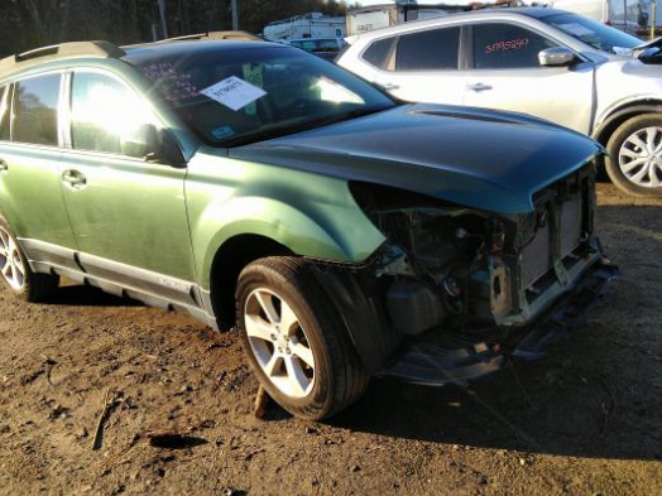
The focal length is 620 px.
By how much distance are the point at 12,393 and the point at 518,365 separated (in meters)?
2.91

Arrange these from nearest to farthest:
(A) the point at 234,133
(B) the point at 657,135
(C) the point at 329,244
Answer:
(C) the point at 329,244
(A) the point at 234,133
(B) the point at 657,135

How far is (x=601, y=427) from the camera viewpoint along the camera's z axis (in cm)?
281

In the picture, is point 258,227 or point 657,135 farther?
point 657,135

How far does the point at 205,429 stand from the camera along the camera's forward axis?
10.1 ft

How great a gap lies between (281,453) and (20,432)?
1459 millimetres

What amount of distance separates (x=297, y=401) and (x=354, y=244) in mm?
901

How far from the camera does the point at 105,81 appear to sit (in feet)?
12.0

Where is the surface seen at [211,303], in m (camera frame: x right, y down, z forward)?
(-0.63, 0.29, 3.30)

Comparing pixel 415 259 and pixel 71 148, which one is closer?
pixel 415 259

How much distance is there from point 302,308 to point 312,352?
0.71ft

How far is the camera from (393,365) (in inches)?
106

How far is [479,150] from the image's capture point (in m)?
2.90

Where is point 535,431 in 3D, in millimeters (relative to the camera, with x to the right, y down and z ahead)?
(915, 822, 2834)

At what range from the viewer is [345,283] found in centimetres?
267

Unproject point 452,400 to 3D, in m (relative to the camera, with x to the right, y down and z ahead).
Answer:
(0.61, 0.76, 3.14)

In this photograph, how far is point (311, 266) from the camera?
277 cm

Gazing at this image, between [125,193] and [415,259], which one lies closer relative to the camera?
[415,259]

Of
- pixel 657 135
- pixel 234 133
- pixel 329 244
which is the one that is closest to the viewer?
pixel 329 244

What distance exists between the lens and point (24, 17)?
1546 inches

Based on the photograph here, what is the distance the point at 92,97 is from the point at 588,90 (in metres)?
4.60

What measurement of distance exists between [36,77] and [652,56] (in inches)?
214

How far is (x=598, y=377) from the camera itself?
317 centimetres
